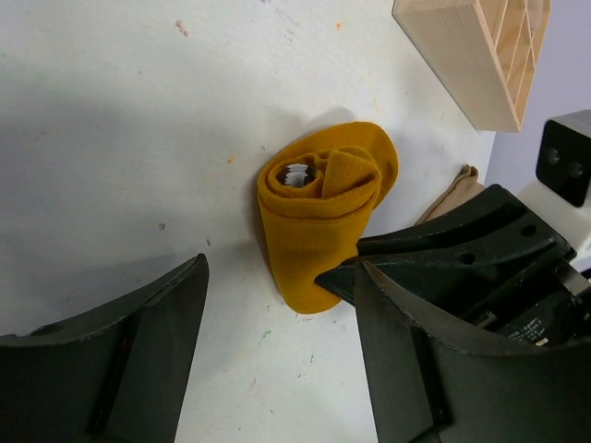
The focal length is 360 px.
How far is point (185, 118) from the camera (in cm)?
14.2
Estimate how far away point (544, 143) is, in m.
0.209
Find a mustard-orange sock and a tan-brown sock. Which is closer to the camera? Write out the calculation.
Mustard-orange sock: at (323, 217), depth ≈ 16.9 cm
Tan-brown sock: at (454, 189), depth ≈ 45.1 cm
Comparison: 16.9 < 45.1
Answer: mustard-orange sock
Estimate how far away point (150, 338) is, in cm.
9.2
